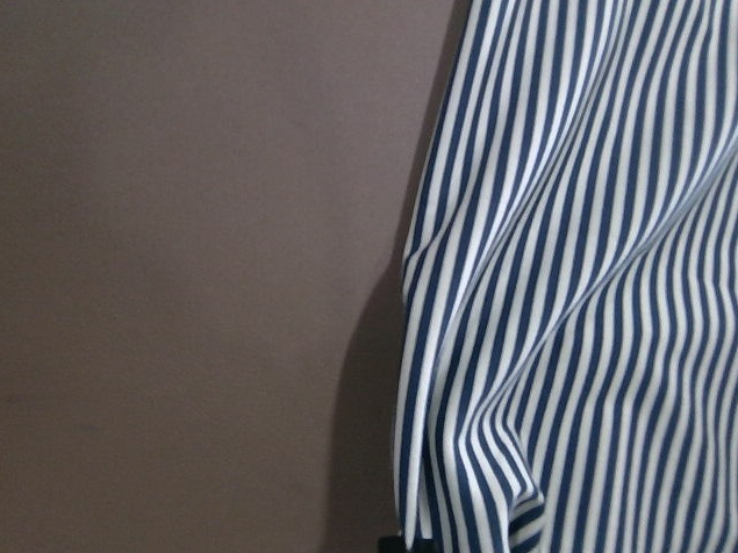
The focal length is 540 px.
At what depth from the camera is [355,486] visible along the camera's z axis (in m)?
0.193

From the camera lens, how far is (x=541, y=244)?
0.668 feet

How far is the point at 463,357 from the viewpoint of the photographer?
191mm

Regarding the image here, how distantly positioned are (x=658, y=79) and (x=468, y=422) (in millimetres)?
158

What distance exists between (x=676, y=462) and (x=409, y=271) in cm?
13.8

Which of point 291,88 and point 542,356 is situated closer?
point 291,88

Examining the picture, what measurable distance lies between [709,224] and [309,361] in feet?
0.567

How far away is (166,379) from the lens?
0.178 meters

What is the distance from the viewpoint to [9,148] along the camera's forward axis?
0.553 feet

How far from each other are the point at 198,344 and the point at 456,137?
11.6 cm

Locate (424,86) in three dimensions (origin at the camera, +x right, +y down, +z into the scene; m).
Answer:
(0.020, -0.069, 0.195)

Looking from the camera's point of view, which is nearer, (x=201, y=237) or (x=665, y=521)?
(x=201, y=237)

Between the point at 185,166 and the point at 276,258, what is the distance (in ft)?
0.138

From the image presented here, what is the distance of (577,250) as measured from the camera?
205 mm

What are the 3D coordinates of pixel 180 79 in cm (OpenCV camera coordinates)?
(-6.2, -6.5, 17.8)

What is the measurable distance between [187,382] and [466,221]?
109 mm

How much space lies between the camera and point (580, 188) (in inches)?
8.24

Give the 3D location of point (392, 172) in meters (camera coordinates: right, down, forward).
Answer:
(0.008, -0.037, 0.191)

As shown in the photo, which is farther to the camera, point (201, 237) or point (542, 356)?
point (542, 356)

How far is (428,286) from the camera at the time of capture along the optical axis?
18.3 cm

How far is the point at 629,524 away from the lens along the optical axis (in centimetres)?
21.2
